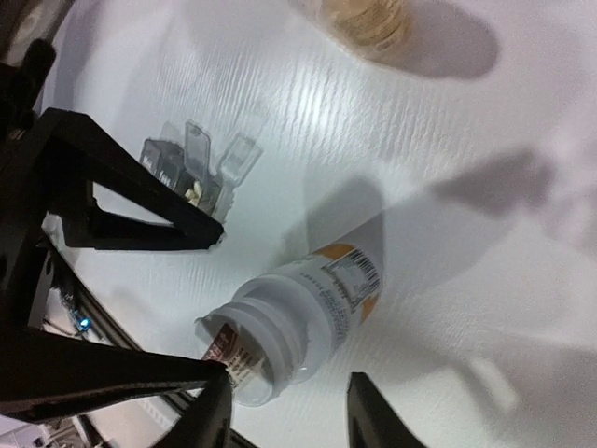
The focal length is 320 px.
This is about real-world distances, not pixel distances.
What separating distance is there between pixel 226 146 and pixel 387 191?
12.2 centimetres

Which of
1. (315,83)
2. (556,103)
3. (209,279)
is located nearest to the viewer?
(556,103)

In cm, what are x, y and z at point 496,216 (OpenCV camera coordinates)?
(10.6, -0.4, 14.1)

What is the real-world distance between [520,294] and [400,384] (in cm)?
9.4

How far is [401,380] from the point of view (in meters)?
0.180

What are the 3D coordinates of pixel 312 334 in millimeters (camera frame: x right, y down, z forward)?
(8, 42, 118)

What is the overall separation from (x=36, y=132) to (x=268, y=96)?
0.148 meters

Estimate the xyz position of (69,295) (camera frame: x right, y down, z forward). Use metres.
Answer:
(-0.386, 0.123, 0.457)

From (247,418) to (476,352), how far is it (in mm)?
216

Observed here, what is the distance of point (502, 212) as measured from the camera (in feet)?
0.455

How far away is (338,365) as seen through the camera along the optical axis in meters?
0.204

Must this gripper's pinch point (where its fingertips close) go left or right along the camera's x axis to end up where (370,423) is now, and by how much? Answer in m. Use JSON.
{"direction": "right", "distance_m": 0.019}

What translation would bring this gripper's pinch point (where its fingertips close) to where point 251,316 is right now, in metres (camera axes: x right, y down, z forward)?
(-0.014, -0.020, 0.014)

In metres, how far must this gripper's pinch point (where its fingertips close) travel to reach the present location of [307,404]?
0.158

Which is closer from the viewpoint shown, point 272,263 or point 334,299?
point 334,299

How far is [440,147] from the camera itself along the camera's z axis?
15.2cm

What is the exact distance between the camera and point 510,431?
0.465 ft

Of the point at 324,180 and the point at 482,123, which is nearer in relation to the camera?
the point at 482,123

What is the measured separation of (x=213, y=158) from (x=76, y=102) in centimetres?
31.3

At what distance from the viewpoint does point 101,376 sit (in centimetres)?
6.3

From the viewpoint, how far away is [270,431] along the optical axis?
25.1 centimetres

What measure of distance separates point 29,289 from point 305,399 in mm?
204

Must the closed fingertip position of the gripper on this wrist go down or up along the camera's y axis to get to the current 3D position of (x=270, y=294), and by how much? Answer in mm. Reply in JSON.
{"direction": "up", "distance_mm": 25}

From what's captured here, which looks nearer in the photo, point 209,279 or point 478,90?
point 478,90

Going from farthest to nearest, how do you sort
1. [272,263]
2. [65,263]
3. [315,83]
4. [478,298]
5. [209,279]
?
[65,263] → [209,279] → [272,263] → [315,83] → [478,298]

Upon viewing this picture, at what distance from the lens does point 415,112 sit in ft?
0.509

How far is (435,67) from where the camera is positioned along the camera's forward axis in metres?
0.145
